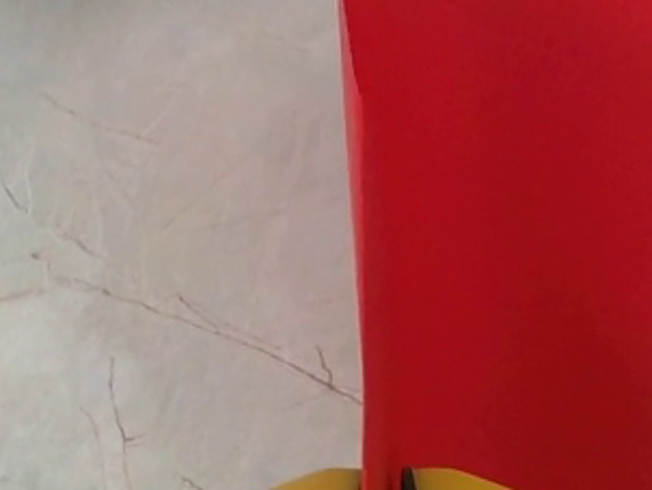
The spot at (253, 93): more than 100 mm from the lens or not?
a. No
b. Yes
b. Yes
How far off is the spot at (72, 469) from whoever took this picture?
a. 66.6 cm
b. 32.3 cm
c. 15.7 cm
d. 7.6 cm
c. 15.7 cm
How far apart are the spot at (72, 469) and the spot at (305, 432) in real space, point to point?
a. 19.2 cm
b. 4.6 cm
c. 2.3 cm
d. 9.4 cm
b. 4.6 cm
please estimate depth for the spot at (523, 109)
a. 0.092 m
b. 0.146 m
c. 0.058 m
b. 0.146 m
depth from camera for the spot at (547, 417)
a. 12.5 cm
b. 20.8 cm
a. 12.5 cm
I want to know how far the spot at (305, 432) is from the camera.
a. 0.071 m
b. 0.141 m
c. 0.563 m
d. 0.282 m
b. 0.141 m
